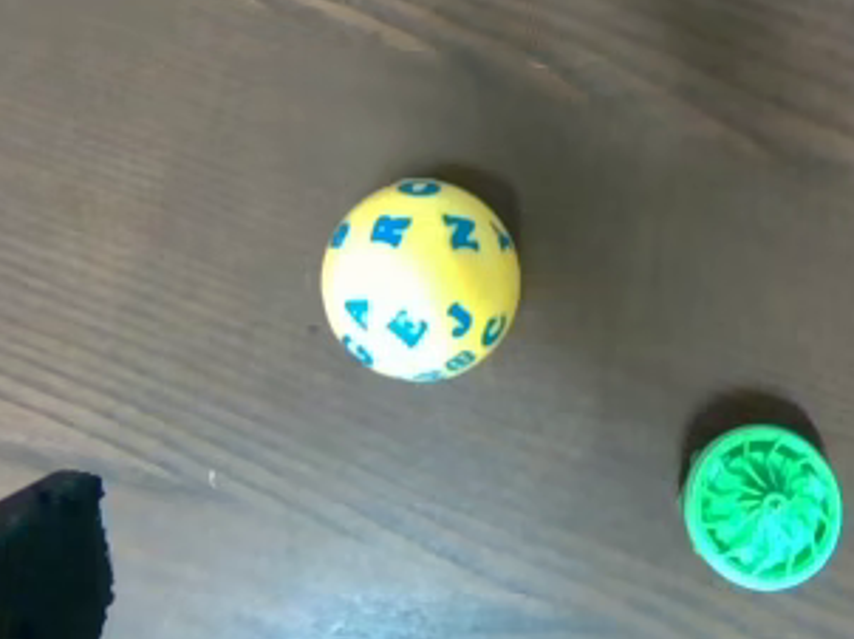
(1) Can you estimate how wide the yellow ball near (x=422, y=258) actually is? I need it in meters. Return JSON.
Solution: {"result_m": 0.062}
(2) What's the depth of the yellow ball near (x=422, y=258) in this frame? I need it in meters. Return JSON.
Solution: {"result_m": 0.281}
